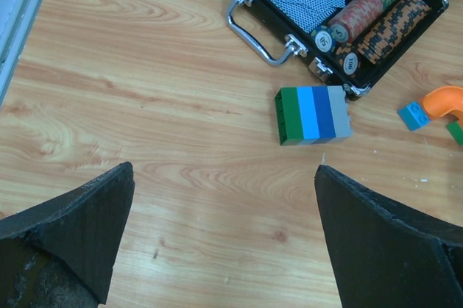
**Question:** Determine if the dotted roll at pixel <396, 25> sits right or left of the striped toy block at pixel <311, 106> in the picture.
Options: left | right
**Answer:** right

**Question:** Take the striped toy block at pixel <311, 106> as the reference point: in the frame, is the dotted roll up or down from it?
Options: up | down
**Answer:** up

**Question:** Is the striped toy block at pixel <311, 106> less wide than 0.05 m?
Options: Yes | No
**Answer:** No

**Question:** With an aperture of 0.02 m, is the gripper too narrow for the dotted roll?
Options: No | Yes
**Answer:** Yes

